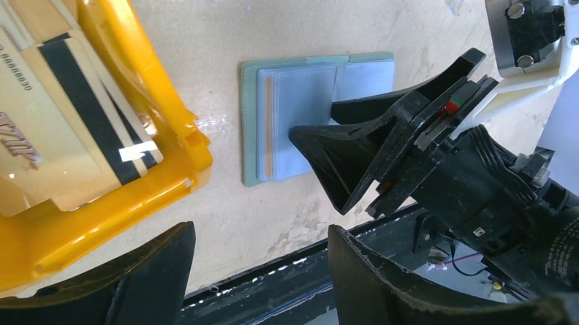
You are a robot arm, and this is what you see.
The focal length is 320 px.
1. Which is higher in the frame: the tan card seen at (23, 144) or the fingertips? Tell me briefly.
The tan card seen at (23, 144) is higher in the frame.
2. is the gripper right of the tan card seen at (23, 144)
yes
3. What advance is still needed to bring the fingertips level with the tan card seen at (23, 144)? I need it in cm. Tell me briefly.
Around 4.1 cm forward.
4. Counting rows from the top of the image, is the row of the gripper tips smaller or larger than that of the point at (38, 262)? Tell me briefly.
The row number is smaller for the gripper tips.
